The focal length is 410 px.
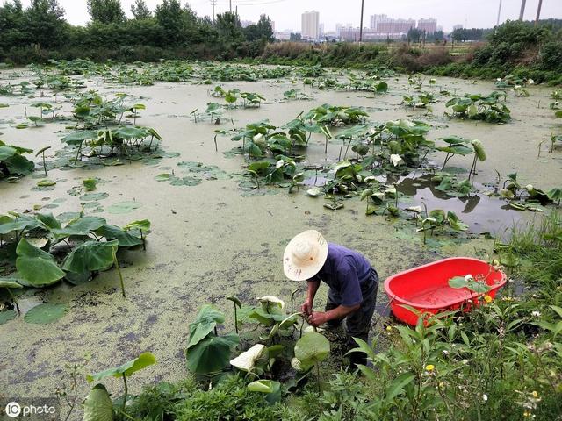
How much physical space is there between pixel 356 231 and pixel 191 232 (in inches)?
44.5

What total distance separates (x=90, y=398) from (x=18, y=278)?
1.28 meters

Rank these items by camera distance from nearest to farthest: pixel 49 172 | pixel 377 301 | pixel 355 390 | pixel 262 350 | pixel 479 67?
pixel 355 390, pixel 262 350, pixel 377 301, pixel 49 172, pixel 479 67

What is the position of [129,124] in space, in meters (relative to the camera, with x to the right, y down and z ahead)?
(-2.18, -1.23, 5.95)

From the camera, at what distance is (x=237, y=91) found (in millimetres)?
7457

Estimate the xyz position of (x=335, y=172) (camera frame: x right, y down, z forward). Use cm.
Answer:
(48, -34, 365)

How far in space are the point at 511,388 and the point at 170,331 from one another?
139 cm

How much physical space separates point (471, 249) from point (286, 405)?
65.1 inches

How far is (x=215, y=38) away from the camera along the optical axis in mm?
23453

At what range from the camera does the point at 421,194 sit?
11.6 feet

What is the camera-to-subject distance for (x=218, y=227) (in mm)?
2912

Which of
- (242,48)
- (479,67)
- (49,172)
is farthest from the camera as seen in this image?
(242,48)

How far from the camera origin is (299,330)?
1.93 m

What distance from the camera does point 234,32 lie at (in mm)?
24578

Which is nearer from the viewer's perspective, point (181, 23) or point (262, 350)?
point (262, 350)

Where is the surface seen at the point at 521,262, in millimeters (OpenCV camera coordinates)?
(1367, 297, 2355)

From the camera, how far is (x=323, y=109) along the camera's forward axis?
5340 mm

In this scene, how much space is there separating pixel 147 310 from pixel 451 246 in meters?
1.86

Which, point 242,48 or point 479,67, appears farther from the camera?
point 242,48

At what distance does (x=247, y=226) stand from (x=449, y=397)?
1.98m

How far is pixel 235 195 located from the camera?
346 cm

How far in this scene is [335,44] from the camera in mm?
16656

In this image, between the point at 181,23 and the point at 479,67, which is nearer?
the point at 479,67
